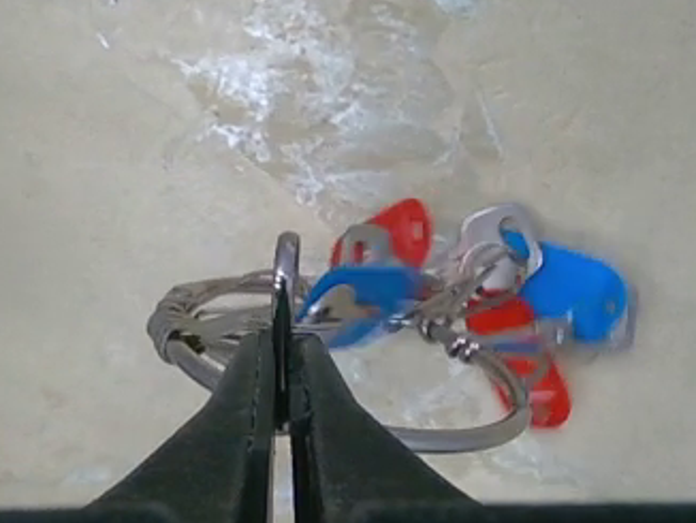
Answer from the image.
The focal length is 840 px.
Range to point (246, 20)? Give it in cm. 25.3 centimeters.
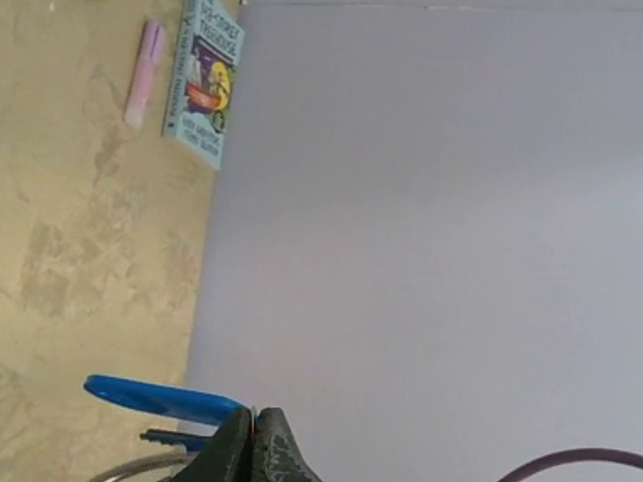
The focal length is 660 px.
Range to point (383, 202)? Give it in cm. 95.9 centimeters.
